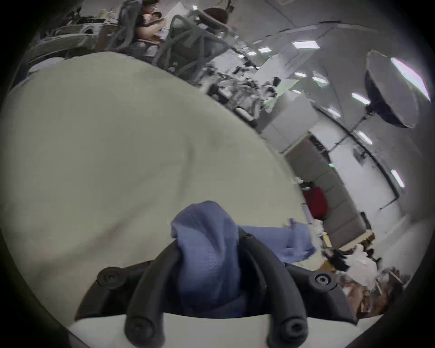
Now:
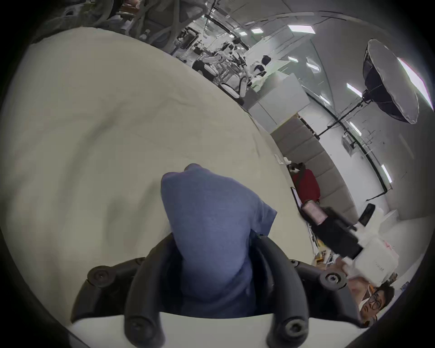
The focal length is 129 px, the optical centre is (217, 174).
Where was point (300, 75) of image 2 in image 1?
[308, 89]
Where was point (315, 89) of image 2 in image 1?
[324, 102]
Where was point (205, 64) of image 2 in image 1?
[219, 88]
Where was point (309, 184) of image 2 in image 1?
[319, 200]
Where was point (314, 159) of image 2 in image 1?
[322, 178]
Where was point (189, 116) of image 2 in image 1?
[231, 155]
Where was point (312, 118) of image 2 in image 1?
[323, 135]
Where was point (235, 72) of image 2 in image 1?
[247, 94]
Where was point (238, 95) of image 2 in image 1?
[252, 117]
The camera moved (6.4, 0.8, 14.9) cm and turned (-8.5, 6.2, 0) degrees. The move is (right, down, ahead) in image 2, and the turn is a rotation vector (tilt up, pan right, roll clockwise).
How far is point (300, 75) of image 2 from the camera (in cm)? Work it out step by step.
In image 1: (308, 89)
Lens distortion: too large to triangulate
Estimated depth ≈ 457.6 cm
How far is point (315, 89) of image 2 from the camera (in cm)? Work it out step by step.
In image 1: (324, 102)
Lens distortion: too large to triangulate
Estimated depth ≈ 499.8 cm
